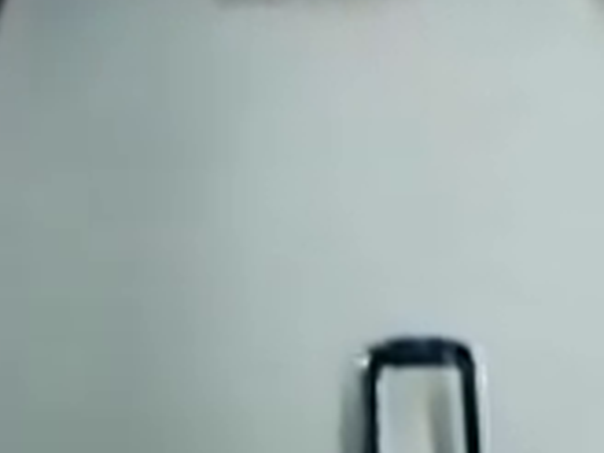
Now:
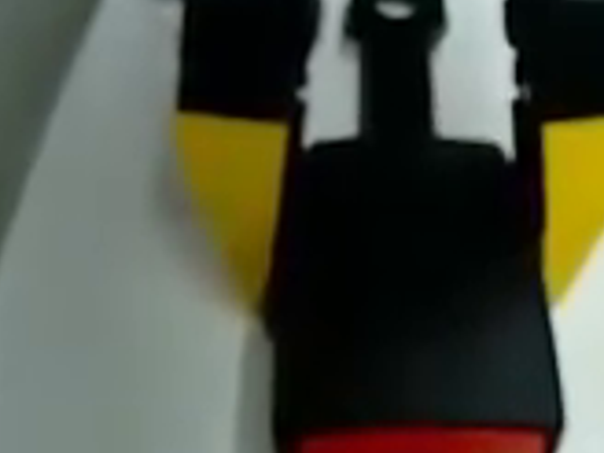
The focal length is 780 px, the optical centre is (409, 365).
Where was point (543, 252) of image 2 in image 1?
out of view
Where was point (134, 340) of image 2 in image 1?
out of view
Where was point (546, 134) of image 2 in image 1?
out of view
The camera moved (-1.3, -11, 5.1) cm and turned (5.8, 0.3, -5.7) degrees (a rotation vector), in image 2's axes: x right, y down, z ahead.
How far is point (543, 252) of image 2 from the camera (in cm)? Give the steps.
In image 1: out of view, so can't triangulate
Estimated depth ≈ 14.9 cm
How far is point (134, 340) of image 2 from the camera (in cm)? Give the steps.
In image 1: out of view, so can't triangulate
Estimated depth ≈ 16.2 cm
